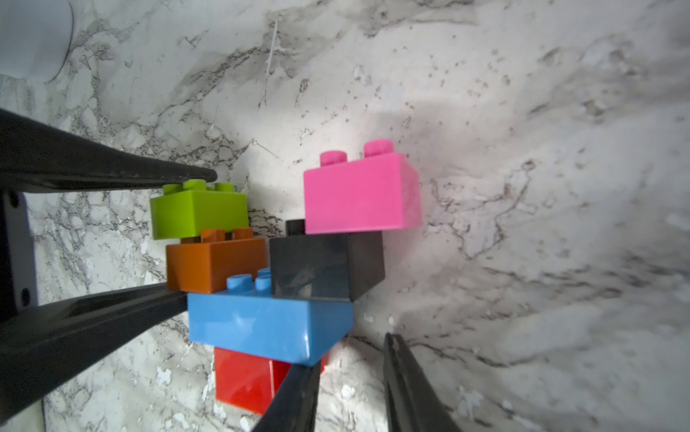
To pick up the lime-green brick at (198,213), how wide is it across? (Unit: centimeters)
2.3 cm.

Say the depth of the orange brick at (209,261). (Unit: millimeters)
98 mm.

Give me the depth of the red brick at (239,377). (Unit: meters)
0.095 m.

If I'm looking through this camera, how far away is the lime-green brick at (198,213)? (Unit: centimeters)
10.6 cm.

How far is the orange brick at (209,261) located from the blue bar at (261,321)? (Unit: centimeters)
3.4 cm.

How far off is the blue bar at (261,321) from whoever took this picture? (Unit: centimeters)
8.3 cm.

